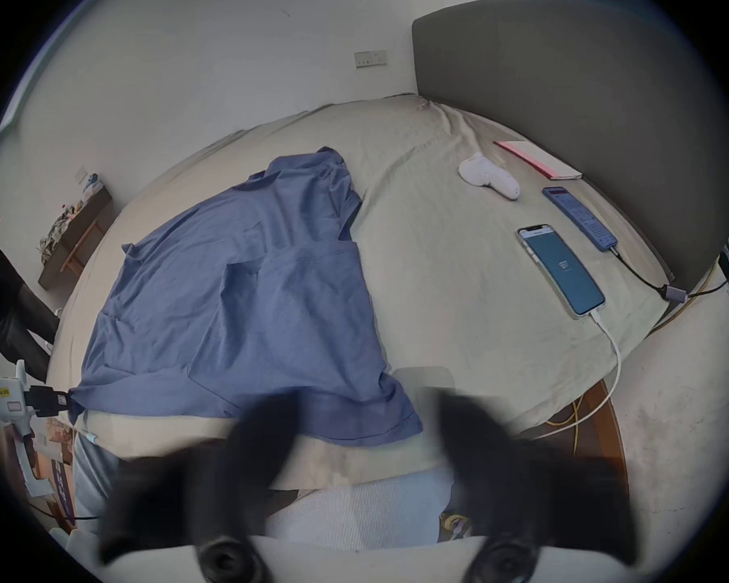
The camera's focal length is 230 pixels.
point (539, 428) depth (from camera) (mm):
131
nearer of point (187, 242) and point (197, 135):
point (187, 242)
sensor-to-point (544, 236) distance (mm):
249
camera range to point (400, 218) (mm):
307
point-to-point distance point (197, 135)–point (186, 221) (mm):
1066
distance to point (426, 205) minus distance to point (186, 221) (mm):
-111
